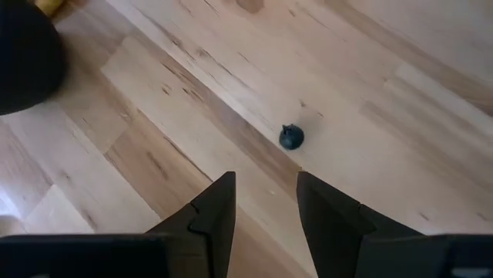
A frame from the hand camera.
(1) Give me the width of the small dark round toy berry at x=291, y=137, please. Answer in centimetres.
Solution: 1.4
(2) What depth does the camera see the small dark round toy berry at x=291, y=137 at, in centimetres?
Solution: 14.6
